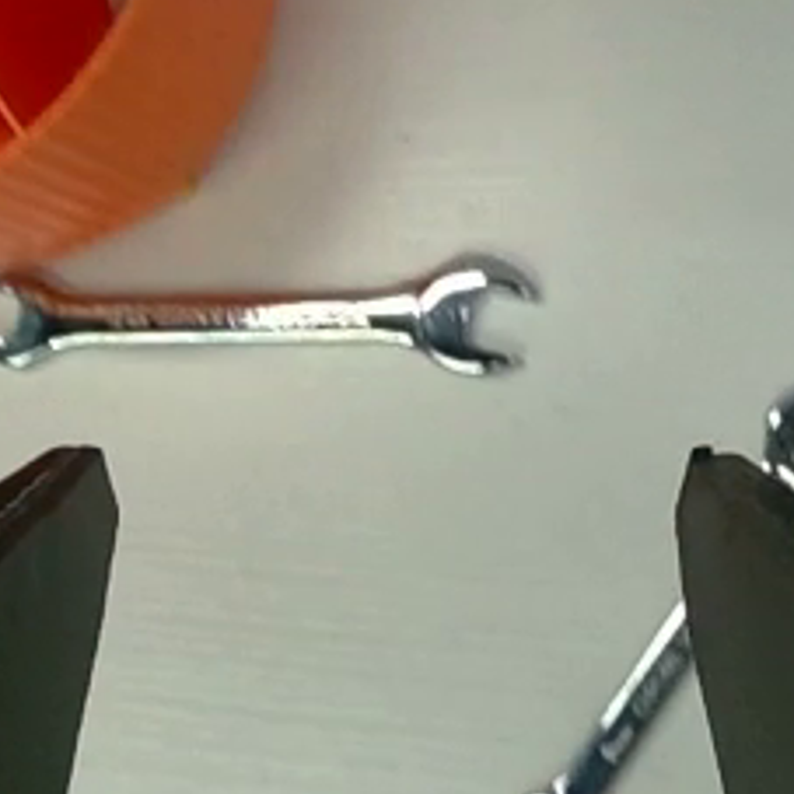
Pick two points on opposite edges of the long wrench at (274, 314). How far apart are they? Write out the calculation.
True size ≈ 12.3 cm
Opposite edges: (15, 314), (477, 314)
Size in the image = 477 - 15 = 462 px
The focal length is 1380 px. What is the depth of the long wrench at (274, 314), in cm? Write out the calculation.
Distance = focal length * true size / size in the image = 1380 * 12.3 / 462 = 36.7 cm
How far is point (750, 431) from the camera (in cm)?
32.4
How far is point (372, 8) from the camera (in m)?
0.360
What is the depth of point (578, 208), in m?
0.341
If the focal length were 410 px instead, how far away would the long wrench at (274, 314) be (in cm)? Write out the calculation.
Distance = focal length * true size / size in the image = 410 * 12.3 / 462 = 10.9 cm
